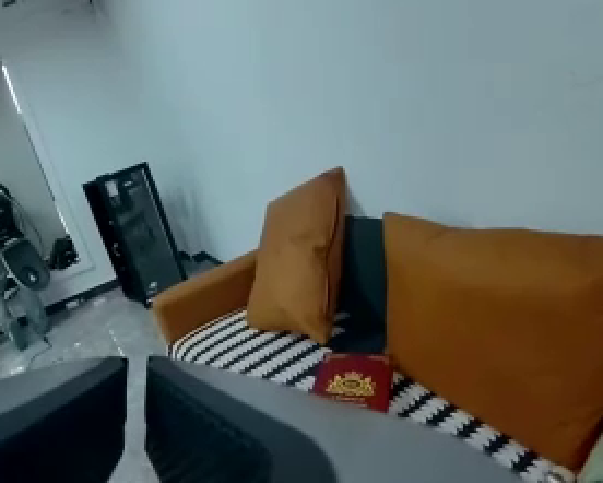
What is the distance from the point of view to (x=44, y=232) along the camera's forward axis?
220.1 cm

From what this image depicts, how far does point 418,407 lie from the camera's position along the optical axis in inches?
29.42

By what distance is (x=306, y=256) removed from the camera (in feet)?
3.289

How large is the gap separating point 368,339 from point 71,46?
2916mm

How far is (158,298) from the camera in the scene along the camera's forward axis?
116.5 cm

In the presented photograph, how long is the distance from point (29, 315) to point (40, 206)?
3.118 feet

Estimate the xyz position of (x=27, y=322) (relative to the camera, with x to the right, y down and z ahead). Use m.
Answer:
(-1.991, 0.711, 1.907)

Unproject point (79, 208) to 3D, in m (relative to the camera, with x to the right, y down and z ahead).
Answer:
(-1.760, -0.243, 2.253)

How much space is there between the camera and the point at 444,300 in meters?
0.679

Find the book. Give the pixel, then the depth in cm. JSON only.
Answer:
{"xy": [352, 381], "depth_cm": 78.0}

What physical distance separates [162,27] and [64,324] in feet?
7.416

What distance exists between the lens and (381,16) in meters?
0.709

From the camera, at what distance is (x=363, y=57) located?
813 millimetres

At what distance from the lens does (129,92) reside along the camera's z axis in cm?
231.4

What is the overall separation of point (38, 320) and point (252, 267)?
1.899m

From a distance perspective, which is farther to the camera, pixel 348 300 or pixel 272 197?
pixel 272 197

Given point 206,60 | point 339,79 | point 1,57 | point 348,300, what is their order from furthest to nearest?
1. point 1,57
2. point 206,60
3. point 348,300
4. point 339,79
